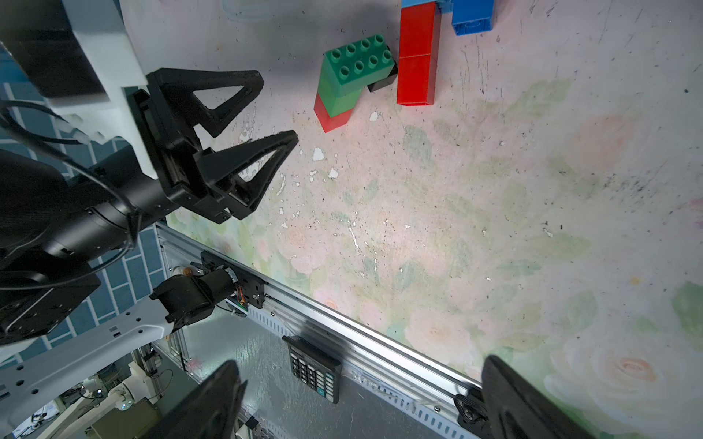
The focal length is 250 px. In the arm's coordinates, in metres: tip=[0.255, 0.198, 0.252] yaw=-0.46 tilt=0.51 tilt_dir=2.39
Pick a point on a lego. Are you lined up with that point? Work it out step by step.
Lego: pixel (474, 14)
Going straight down, the gripper lands at: (452, 212)
Error right in the image ≈ 0.001 m
Error up in the image ≈ 0.174 m
Image right, in the arm's axes = (cos(yaw), sin(yaw)) = (cos(-0.46), sin(-0.46)) = (0.896, -0.444)
Image up, in the arm's axes = (-sin(yaw), cos(yaw)) = (0.444, 0.896)
Move = error right × image right + error up × image up = 0.001 × (0.896, -0.444) + 0.174 × (0.444, 0.896) = (0.078, 0.155) m
New position = tip + move = (0.255, 0.198) + (0.078, 0.155) = (0.333, 0.353) m
Length of the move = √(0.078² + 0.155²) = 0.174 m
Lined up (within 0.02 m)? 0.174 ≥ 0.02, so no
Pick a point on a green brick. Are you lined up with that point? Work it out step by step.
Green brick: pixel (360, 63)
Going straight down, the gripper lands at: (452, 212)
Error right in the image ≈ -0.093 m
Error up in the image ≈ 0.142 m
Image right, in the arm's axes = (cos(yaw), sin(yaw)) = (cos(-0.46), sin(-0.46)) = (0.896, -0.444)
Image up, in the arm's axes = (-sin(yaw), cos(yaw)) = (0.444, 0.896)
Move = error right × image right + error up × image up = -0.093 × (0.896, -0.444) + 0.142 × (0.444, 0.896) = (-0.020, 0.169) m
New position = tip + move = (0.255, 0.198) + (-0.020, 0.169) = (0.235, 0.367) m
Length of the move = √((-0.020)² + 0.169²) = 0.170 m
Lined up (within 0.02 m)? 0.170 ≥ 0.02, so no
